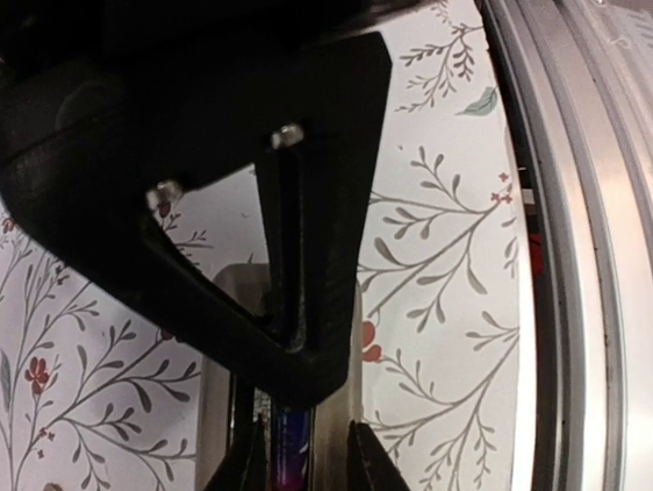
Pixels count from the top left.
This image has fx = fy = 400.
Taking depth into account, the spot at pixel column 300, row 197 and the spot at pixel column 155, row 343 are 9 cm apart.
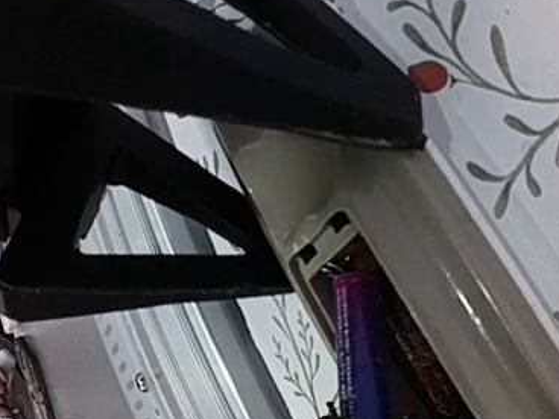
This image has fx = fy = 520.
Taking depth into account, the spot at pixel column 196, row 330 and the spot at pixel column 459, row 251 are 14 cm apart.
